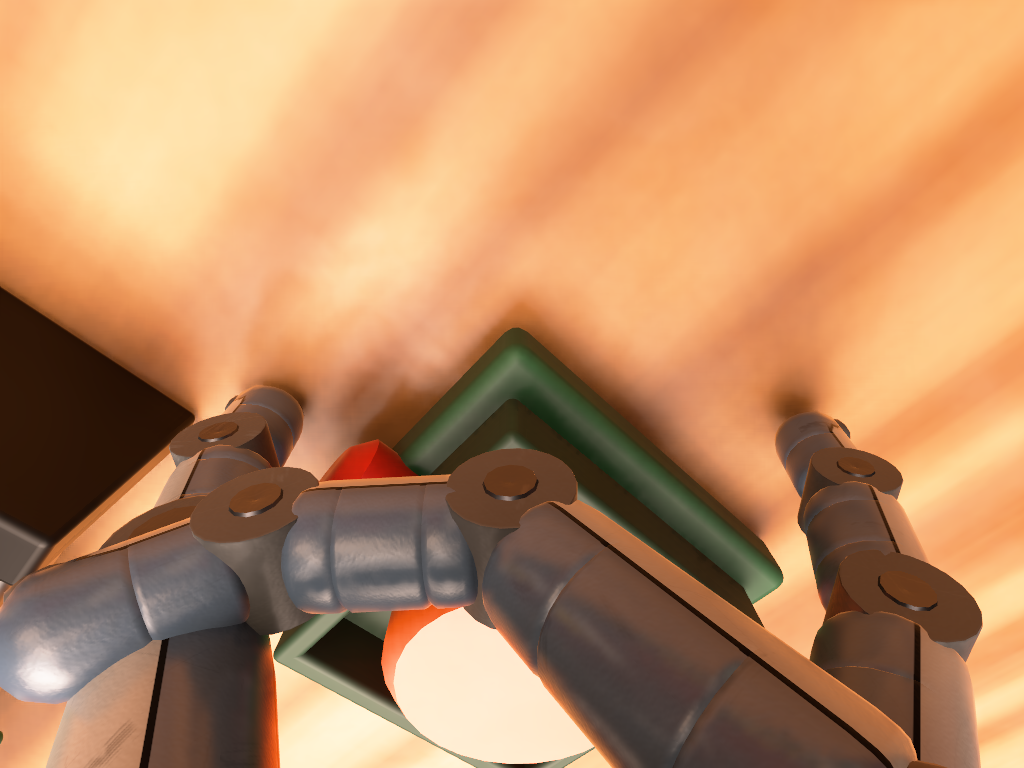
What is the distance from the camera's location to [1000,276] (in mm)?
124

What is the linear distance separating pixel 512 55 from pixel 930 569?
11.8 cm

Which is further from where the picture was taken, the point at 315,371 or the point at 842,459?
the point at 315,371

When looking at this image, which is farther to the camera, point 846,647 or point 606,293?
point 606,293

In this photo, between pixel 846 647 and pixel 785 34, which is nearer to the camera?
pixel 846 647

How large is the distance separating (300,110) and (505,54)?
44mm

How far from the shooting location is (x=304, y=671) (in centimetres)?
13.1

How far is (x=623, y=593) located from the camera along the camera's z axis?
5.0cm

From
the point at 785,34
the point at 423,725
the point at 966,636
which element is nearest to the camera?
the point at 966,636

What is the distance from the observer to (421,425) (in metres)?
0.130

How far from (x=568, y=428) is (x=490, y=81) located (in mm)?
76

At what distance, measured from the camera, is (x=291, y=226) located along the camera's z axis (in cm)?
11.9

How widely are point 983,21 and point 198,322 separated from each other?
0.181 m

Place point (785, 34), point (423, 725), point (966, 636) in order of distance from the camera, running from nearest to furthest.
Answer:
point (966, 636)
point (785, 34)
point (423, 725)

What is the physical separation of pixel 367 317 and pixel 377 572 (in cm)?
7.8

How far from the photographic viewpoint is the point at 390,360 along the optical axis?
0.435 ft

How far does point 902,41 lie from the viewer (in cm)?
10.4

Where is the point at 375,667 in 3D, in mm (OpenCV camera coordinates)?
(-37, 77, 142)

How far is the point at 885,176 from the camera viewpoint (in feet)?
0.376

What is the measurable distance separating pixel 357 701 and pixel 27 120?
0.506 feet

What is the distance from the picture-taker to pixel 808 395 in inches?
5.41

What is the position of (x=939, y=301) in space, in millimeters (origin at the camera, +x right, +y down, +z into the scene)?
(104, -20, 127)

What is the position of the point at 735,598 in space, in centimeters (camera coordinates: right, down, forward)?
(5.6, 5.4, 13.0)
